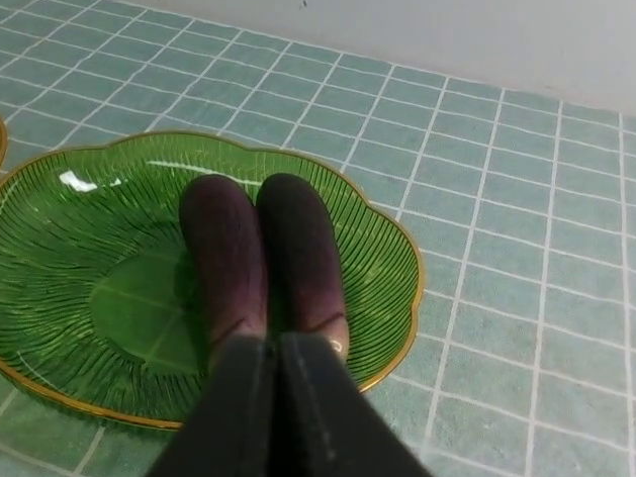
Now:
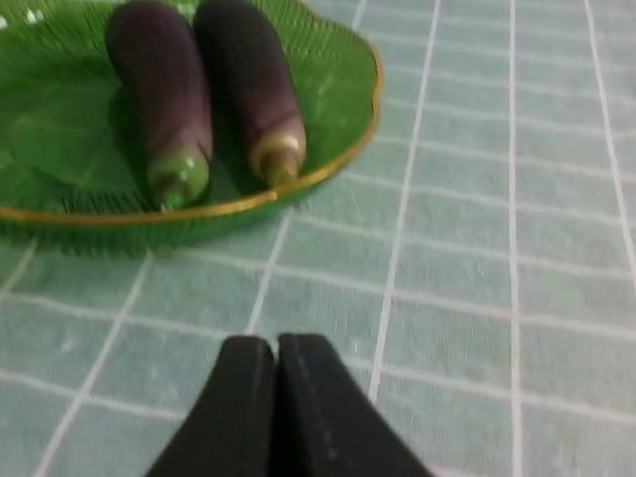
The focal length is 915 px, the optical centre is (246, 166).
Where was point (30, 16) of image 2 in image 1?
[115, 179]
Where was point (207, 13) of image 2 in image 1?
[270, 195]
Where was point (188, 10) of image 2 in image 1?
[254, 187]
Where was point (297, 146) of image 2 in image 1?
[341, 348]
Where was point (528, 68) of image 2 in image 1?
[560, 265]
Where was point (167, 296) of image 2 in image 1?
out of view
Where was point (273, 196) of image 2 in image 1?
hidden
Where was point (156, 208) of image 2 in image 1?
hidden
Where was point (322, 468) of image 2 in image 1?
on the gripper
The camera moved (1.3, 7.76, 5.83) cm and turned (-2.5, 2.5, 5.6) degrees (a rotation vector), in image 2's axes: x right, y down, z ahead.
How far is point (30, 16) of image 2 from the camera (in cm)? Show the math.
Same point in image 1: (115, 179)
Lens distortion: small
With the camera's turn undone = (115, 179) rotated by (2.5, -2.5, -5.6) degrees = (74, 154)
Shift in y = 154 - 16 = 138 px
Pixels from centre = 154 - 166 = -12 px
Depth = (focal length × move down - pixels from centre × move ahead) / shift = (915 × 7.76 - (-12) × 5.83) / 138 = (7100.4 - (-69.96)) / 138 = 7170.36 / 138 = 52.0 cm
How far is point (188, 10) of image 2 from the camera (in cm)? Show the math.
Same point in image 1: (254, 187)
Lens distortion: small
With the camera's turn undone = (254, 187) rotated by (2.5, -2.5, -5.6) degrees = (214, 148)
Shift in y = 148 - 10 = 138 px
Pixels from centre = 148 - 166 = -18 px
Depth = (focal length × move down - pixels from centre × move ahead) / shift = (915 × 7.76 - (-18) × 5.83) / 138 = (7100.4 - (-104.94)) / 138 = 7205.34 / 138 = 52.2 cm
